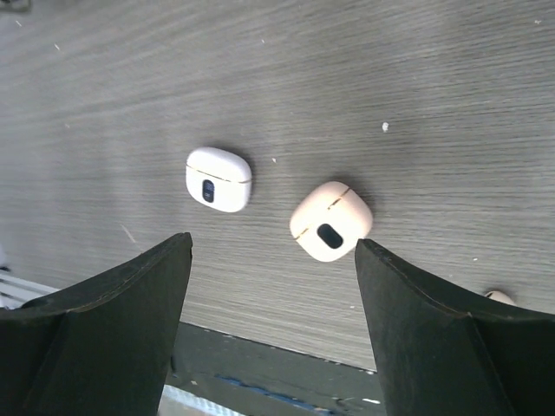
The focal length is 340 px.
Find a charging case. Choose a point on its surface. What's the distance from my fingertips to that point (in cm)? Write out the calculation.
Where the fingertips would meet: at (272, 248), depth ≈ 14.9 cm
Charging case: at (218, 175), depth ≈ 24.0 cm
Forward = object depth − fingertip depth = 24.0 − 14.9 = 9.1 cm
Right of the fingertips ≈ -4.0 cm
Down from the fingertips ≈ -4.1 cm
Distance = √(forward² + right² + down²) = √(9.1² + (-4.0)² + (-4.1)²) = 10.8 cm
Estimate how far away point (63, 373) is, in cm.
6.3
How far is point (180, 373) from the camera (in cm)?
39.1
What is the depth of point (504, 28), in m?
0.160
